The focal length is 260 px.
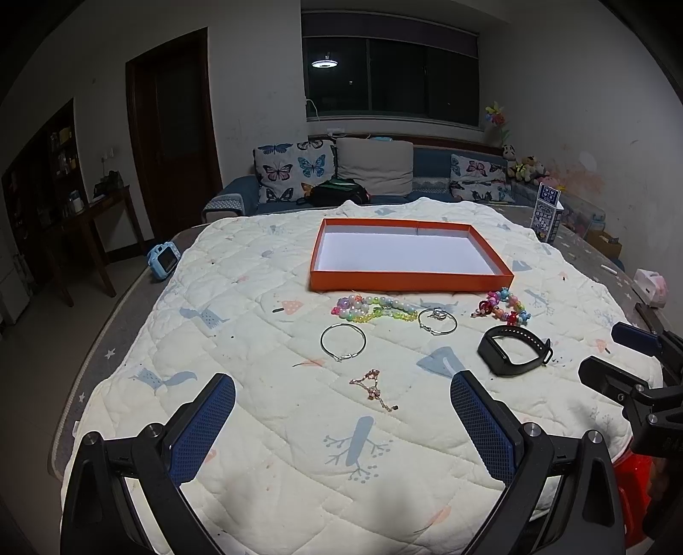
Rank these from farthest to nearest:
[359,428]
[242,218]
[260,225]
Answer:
[242,218] > [260,225] > [359,428]

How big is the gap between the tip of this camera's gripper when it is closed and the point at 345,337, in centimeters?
15.5

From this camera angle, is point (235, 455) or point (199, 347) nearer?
point (235, 455)

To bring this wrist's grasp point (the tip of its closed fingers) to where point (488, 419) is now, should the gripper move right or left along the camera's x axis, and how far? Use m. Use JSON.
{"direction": "right", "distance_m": 0.051}

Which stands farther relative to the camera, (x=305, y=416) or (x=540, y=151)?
(x=540, y=151)

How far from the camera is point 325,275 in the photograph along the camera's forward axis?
0.339 metres

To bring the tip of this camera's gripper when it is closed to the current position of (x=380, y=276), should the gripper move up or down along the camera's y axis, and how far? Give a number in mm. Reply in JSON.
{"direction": "up", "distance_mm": 61}

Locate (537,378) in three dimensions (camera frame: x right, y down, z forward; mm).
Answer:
(209, 87, 215)

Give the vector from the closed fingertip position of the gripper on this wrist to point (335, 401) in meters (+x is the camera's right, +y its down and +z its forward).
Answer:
(-0.006, 0.059, 0.091)

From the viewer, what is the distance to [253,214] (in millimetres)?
1629

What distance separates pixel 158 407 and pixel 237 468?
11.4 centimetres

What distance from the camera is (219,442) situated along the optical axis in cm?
18.5

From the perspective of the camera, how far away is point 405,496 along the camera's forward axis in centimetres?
14.8

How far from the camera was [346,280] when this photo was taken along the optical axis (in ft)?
1.124

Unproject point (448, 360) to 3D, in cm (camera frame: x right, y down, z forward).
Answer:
(10.9, 6.5, 25.1)

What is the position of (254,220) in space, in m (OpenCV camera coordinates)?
(-0.215, -0.187, 0.595)

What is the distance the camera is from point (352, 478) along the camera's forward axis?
0.537 ft

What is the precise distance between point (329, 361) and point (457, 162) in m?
2.259

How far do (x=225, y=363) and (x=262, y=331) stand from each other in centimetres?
6.0

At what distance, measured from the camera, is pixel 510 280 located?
331mm

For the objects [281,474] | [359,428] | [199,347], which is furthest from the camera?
[199,347]

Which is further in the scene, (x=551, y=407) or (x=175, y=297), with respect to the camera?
(x=175, y=297)

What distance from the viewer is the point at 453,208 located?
24.16 inches

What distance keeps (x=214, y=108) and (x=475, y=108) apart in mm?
2861

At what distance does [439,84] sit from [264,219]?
299.8 centimetres

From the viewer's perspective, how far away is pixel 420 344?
27.2 centimetres

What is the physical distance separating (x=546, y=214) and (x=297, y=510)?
69.1 cm
